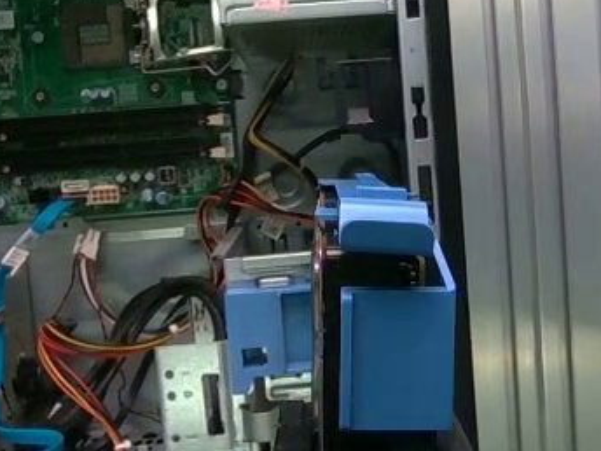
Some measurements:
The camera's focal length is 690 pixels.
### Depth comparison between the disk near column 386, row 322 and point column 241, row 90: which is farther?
point column 241, row 90

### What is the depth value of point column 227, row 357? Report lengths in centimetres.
31.9 centimetres

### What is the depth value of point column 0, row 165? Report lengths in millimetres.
445 millimetres

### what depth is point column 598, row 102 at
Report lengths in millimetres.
467 millimetres

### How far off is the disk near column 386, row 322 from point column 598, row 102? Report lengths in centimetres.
40.9 centimetres

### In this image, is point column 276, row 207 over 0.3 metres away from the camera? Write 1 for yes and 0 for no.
1

